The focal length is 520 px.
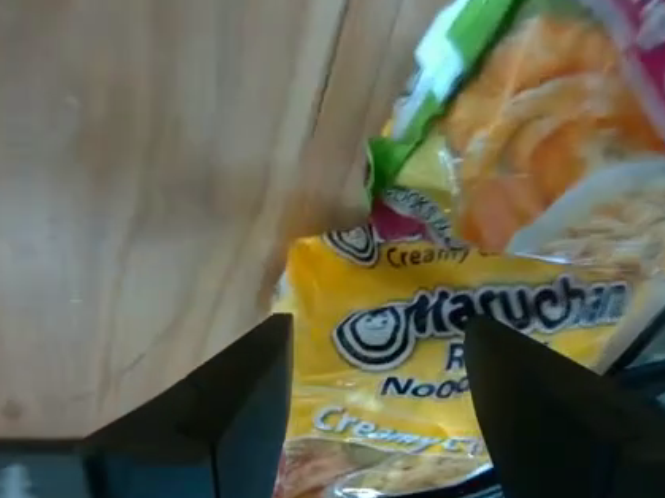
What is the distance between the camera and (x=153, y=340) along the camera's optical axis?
0.132 metres

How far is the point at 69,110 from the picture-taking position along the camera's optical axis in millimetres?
88

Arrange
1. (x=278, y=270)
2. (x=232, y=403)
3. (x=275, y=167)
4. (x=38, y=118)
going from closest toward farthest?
(x=232, y=403) → (x=38, y=118) → (x=275, y=167) → (x=278, y=270)

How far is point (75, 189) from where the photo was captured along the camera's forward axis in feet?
0.320

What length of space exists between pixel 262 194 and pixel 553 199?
0.061m

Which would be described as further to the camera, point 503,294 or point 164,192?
point 503,294

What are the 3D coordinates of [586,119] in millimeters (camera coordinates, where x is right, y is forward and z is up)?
(45, 91, 23)

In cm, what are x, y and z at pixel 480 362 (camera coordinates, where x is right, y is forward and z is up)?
(2.8, 9.6, -2.1)

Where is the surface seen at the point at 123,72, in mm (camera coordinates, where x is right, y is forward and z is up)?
(-35, 87, 30)

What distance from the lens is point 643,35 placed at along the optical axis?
0.273 ft

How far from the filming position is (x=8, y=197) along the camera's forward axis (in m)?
0.094

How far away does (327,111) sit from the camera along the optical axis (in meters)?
0.108

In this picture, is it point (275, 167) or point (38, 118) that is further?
point (275, 167)

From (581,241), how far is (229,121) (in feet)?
0.257

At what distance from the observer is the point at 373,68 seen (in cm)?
10.6

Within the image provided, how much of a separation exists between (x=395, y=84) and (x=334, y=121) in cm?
1.6

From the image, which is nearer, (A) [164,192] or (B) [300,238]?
(A) [164,192]

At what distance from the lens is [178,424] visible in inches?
2.38

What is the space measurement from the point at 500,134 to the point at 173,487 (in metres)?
0.074

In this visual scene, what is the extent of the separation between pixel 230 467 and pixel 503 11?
77 millimetres

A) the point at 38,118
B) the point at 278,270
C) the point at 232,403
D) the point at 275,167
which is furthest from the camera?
the point at 278,270

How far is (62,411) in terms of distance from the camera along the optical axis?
13.6 centimetres

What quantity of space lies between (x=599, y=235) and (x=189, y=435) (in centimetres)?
9.3
